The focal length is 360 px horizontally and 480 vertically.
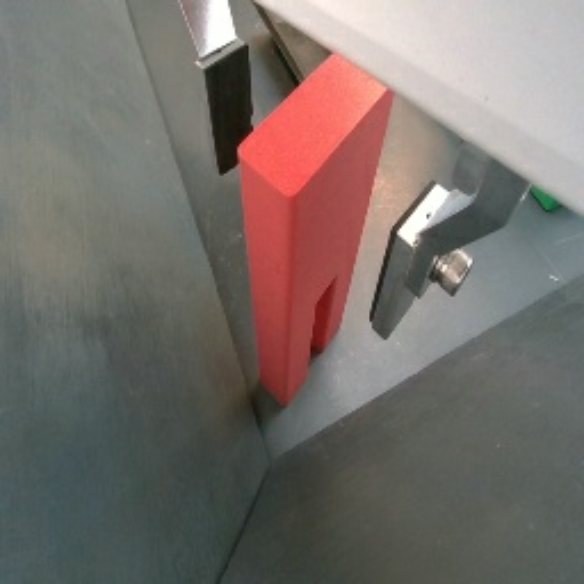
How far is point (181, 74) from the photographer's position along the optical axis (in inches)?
14.56

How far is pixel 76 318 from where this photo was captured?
0.557 ft

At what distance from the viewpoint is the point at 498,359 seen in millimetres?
216

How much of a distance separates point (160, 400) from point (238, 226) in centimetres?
14.1

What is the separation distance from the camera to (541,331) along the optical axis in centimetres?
22.3

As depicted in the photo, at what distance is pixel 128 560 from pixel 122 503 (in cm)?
1.7

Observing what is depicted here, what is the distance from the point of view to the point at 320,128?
0.384 ft

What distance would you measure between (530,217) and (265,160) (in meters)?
0.285

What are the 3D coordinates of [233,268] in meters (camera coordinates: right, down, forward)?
(-0.040, -0.014, 0.276)

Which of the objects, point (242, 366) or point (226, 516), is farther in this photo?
point (242, 366)

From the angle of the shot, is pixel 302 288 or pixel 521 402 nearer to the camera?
pixel 302 288

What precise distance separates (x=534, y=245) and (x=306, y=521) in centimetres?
25.4

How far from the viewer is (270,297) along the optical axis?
15.2 centimetres

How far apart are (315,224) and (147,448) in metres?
0.109

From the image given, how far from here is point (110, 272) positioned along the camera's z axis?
0.647 ft

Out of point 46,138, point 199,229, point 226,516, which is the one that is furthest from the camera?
point 199,229

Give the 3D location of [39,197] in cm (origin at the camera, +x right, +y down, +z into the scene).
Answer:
(-13.2, -3.8, 18.9)

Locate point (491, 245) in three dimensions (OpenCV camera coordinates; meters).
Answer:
(0.168, -0.029, 0.287)

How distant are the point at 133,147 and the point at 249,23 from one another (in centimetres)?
21.6

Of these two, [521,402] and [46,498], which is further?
[521,402]

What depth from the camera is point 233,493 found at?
18.3 centimetres

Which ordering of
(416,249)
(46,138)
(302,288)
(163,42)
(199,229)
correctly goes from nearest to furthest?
(416,249) < (302,288) < (46,138) < (199,229) < (163,42)

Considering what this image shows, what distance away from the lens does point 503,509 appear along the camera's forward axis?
5.33 inches
